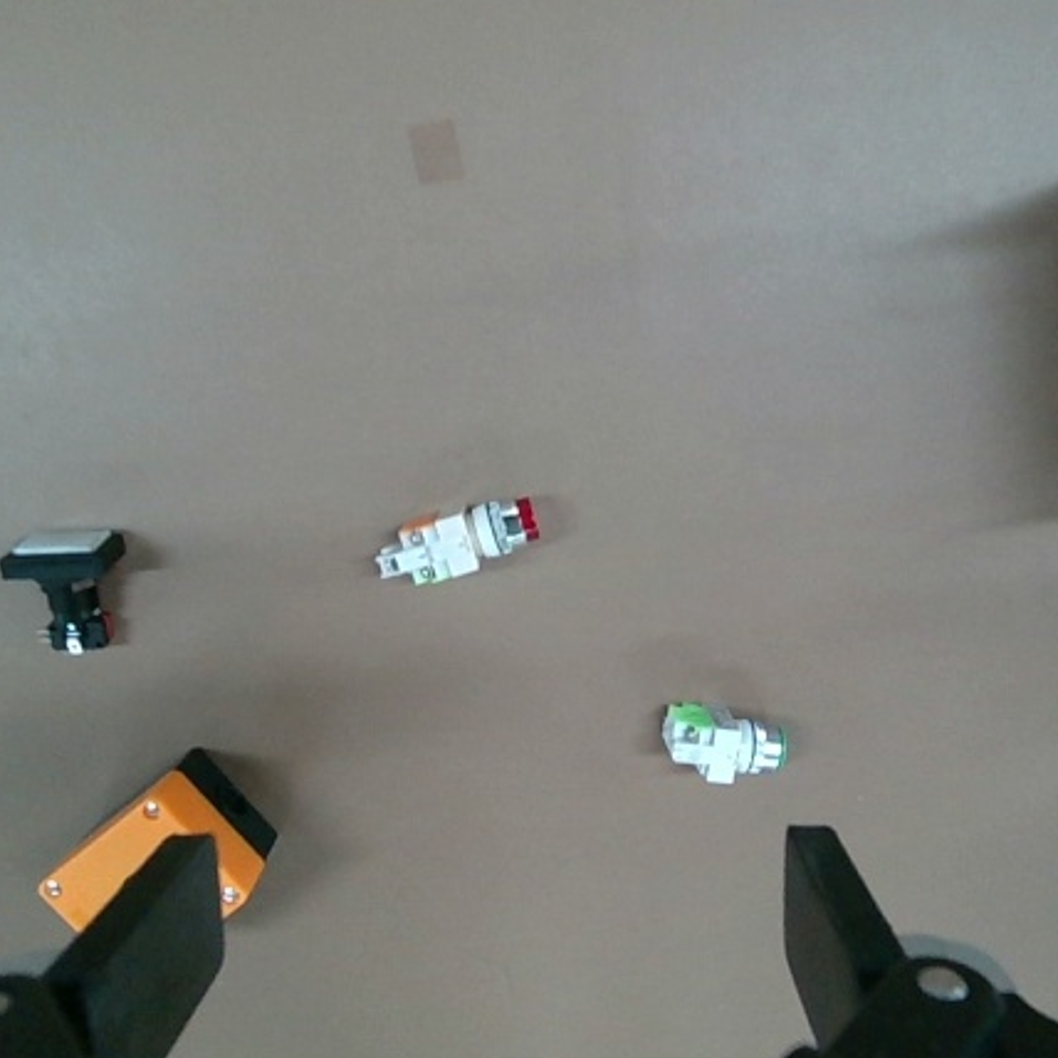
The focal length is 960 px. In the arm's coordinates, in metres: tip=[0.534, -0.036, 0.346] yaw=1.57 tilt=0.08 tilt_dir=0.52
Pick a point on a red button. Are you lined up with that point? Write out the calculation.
Red button: pixel (465, 542)
Where the gripper would land: (523, 512)
Offset right in the image ≈ -0.030 m
Offset up in the image ≈ -0.012 m
Image right, in the arm's axes = (cos(yaw), sin(yaw)) = (cos(1.57), sin(1.57)) = (0.001, 1.000)
Image up, in the arm's axes = (-sin(yaw), cos(yaw)) = (-1.000, 0.001)
Move = offset right · image right + offset up · image up = -0.030 · (0.001, 1.000) + (-0.012) · (-1.000, 0.001) = (0.012, -0.030) m
Goal = tip + move = (0.534, -0.036) + (0.012, -0.030) = (0.546, -0.066) m
Distance to move = √(0.012² + (-0.030)²) = 0.032 m
Lined up (within 0.02 m)? 0.032 ≥ 0.02, so no
